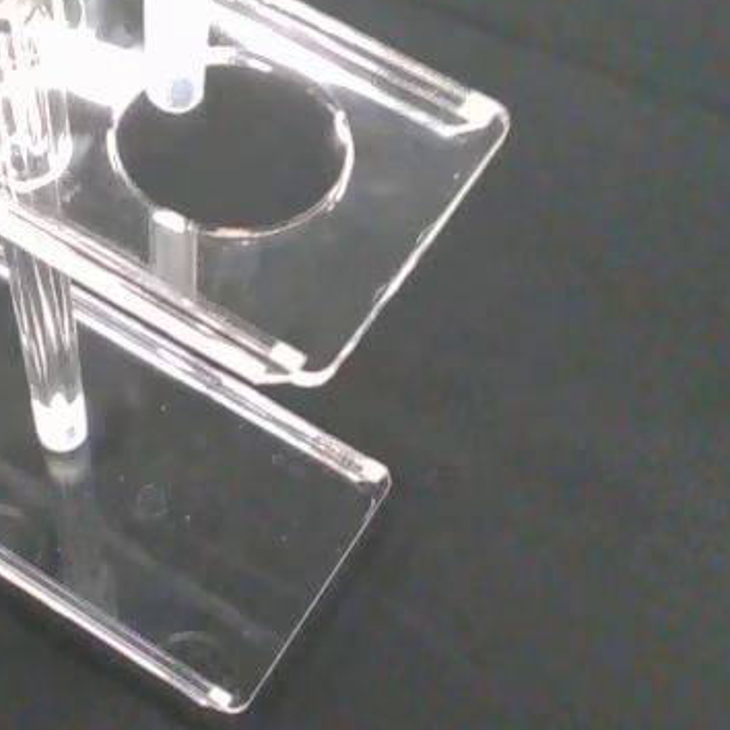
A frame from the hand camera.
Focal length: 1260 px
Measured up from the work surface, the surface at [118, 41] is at 18.3cm.
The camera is 37.1cm above the work surface.
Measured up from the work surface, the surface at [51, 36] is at 18.4cm.
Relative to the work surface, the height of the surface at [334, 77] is 18.4cm.
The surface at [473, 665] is 0.0cm above the work surface.
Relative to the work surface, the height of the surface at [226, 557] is 0.0cm.
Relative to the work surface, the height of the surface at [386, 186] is 18.5cm.
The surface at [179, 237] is 18.2cm above the work surface.
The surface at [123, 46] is 18.2cm above the work surface.
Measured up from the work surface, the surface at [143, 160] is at 18.2cm.
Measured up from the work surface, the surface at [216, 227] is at 18.3cm.
